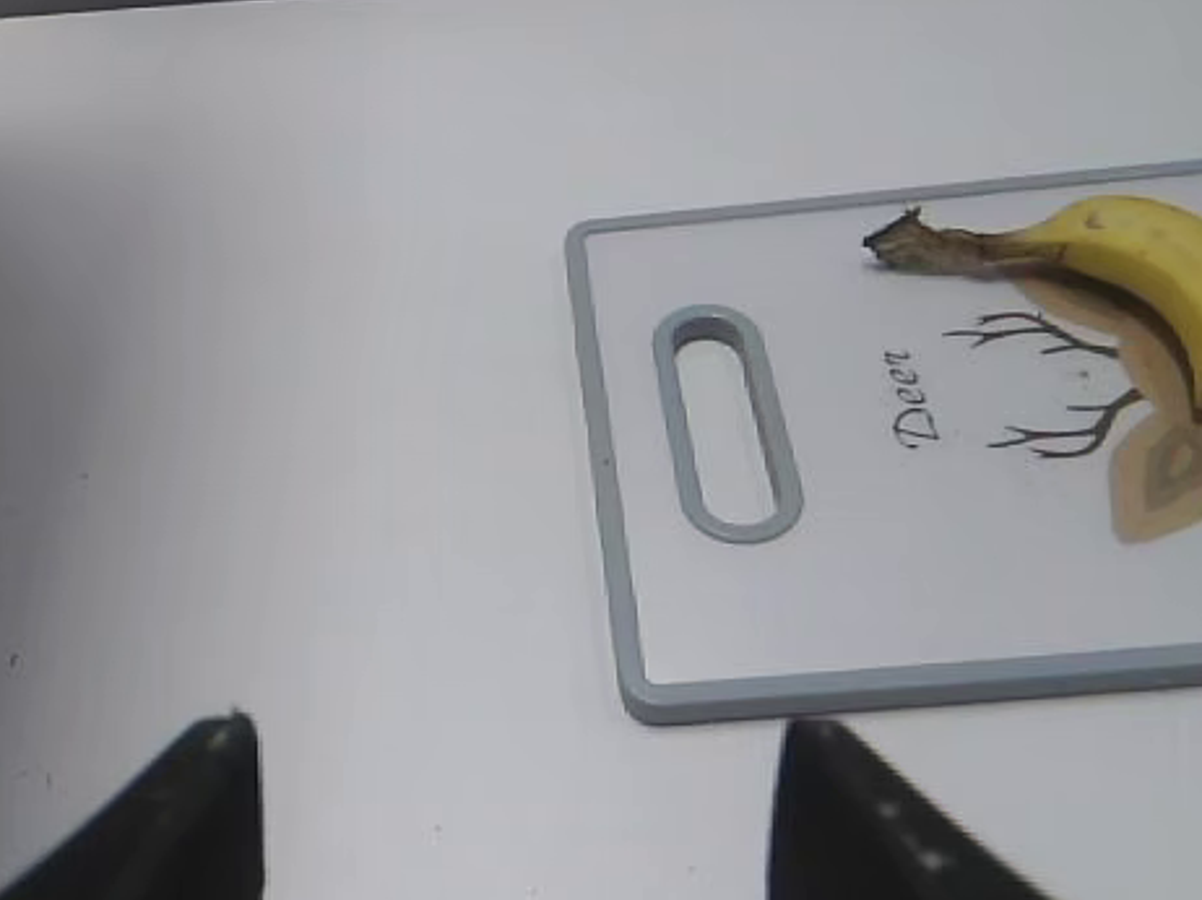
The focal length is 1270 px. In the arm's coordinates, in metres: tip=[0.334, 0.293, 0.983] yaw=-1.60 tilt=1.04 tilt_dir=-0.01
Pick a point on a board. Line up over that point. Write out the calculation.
Board: pixel (826, 646)
Where the gripper would land: below the picture
Error right in the picture ≈ 0.091 m
Error up in the picture ≈ 0.152 m
Picture right, in the arm's axes = (cos(yaw), sin(yaw)) = (cos(-1.60), sin(-1.60)) = (-0.029, -1.000)
Picture up, in the arm's axes = (-sin(yaw), cos(yaw)) = (1.000, -0.029)
Move = error right * picture right + error up * picture up = 0.091 * (-0.029, -1.000) + 0.152 * (1.000, -0.029) = (0.149, -0.095) m
New position = tip + move = (0.334, 0.293) + (0.149, -0.095) = (0.483, 0.198) m
Distance to move = sqrt(0.149^2 + (-0.095)^2) = 0.177 m
Lined up already (within 0.02 m)? 0.177 >= 0.02, so no
